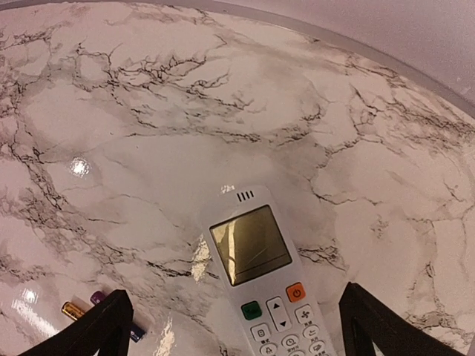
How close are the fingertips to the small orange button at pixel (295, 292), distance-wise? 49mm
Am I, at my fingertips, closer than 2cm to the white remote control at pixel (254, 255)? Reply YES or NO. NO
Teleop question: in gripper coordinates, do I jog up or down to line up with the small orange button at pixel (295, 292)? down
